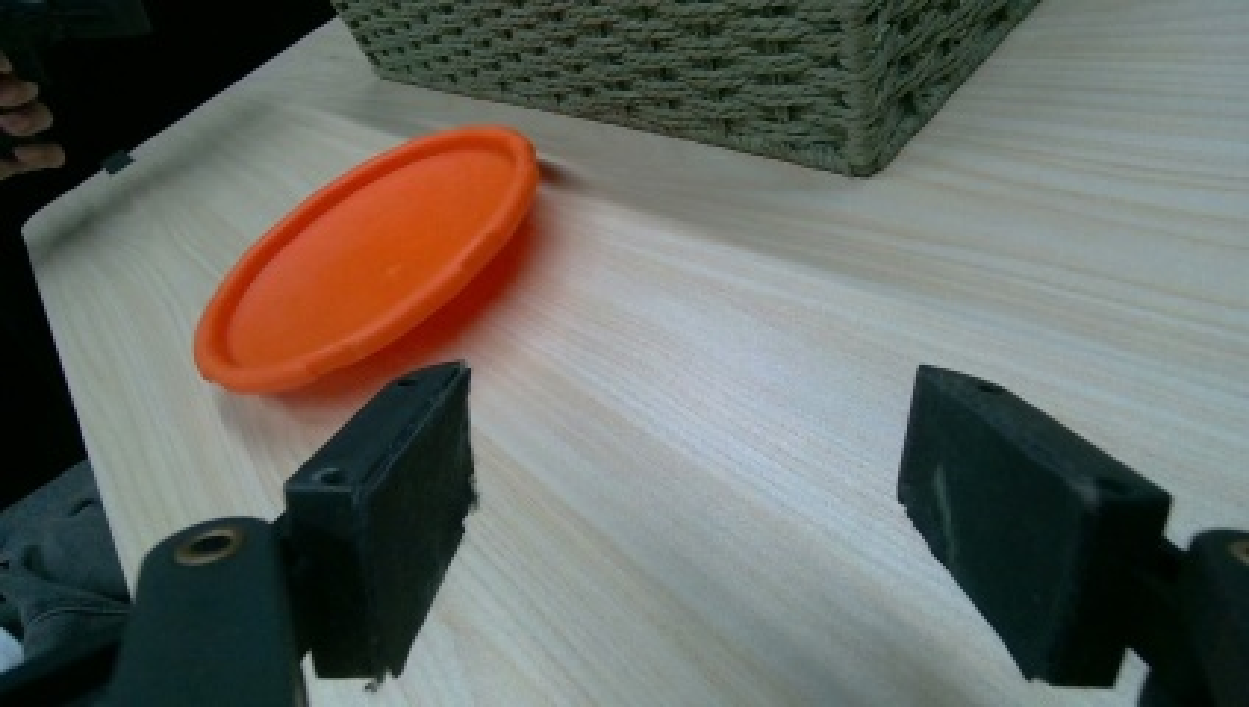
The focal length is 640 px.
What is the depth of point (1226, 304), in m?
0.141
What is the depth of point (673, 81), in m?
0.238
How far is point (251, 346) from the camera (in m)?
0.252
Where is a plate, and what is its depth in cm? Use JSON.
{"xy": [366, 254], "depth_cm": 27.8}
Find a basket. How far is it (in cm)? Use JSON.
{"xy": [693, 69], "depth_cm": 22.5}
